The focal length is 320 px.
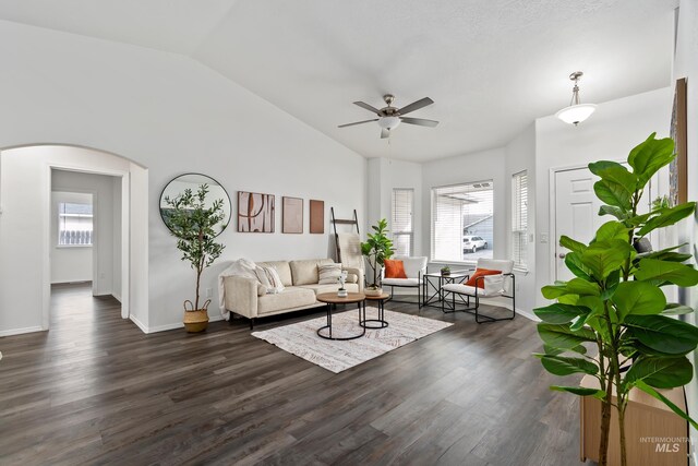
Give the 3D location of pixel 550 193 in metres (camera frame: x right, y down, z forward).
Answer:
(2.93, -0.57, 4.64)

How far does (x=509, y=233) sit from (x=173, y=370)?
5485mm

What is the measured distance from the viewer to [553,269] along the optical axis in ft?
15.0

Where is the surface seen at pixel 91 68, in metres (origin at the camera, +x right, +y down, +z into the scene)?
(-3.07, -1.96, 3.80)

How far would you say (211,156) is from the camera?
15.7 feet

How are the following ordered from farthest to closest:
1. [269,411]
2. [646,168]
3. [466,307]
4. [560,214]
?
[466,307], [560,214], [269,411], [646,168]

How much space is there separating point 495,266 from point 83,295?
842cm

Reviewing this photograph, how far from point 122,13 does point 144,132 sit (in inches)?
51.2

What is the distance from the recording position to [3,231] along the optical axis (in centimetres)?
400

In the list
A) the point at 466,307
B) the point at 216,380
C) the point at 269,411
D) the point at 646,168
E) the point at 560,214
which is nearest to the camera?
the point at 646,168

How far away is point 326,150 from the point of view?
6.44 metres

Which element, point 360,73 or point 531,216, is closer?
point 360,73

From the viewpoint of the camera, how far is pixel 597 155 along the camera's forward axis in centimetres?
427

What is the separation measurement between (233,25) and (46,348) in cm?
428

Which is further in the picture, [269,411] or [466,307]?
[466,307]

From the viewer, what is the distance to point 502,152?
599 centimetres

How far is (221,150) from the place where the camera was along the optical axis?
16.1 feet

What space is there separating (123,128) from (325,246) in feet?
12.2

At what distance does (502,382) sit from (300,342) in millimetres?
2147

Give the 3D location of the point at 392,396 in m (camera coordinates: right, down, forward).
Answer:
(0.34, 1.30, 2.53)

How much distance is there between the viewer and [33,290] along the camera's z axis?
4176mm

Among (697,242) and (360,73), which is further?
(360,73)

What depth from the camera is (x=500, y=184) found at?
6.00 meters
